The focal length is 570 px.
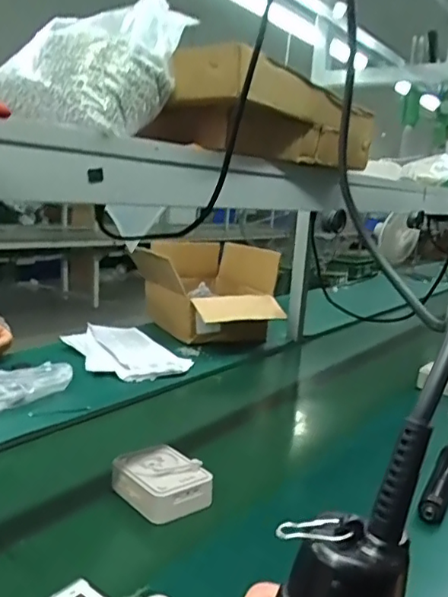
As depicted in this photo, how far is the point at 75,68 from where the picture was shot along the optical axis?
47.3 centimetres

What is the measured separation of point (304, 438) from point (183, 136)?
27.25 inches

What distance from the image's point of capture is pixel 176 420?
3.770ft

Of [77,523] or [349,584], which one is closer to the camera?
[349,584]

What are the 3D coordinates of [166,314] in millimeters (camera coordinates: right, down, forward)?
(-169, 47, 1659)

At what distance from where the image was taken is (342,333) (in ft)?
6.420

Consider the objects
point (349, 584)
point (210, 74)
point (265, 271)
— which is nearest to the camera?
point (349, 584)

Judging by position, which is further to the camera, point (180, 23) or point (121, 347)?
point (121, 347)

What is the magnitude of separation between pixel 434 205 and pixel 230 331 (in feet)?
2.038

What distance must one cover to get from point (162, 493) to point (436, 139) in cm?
123.8

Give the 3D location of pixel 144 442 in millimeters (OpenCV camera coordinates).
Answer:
(-154, 279, 1094)

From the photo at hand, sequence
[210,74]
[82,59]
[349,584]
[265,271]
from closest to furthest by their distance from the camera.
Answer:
[349,584] < [82,59] < [210,74] < [265,271]

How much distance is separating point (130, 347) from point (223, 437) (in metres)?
0.440

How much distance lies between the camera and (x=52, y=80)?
0.468 meters

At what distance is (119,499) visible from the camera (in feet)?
2.611

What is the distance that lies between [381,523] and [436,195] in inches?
43.60

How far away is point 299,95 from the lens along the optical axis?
25.36 inches

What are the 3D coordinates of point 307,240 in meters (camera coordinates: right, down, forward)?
(0.223, -0.154, 1.522)

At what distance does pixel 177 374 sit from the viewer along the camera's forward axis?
127.2cm

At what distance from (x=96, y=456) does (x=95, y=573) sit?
0.327m

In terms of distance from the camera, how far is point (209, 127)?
582 mm

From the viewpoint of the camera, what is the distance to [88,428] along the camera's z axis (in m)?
1.022

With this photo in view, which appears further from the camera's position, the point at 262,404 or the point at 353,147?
the point at 262,404
